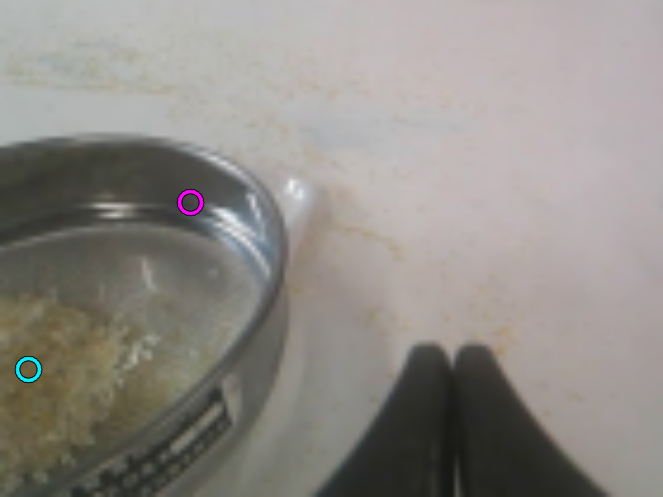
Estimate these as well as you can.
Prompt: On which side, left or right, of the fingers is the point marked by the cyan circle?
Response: Left

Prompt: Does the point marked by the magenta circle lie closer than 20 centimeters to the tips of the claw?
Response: No

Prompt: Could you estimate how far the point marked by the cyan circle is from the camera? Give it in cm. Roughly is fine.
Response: 30 centimeters

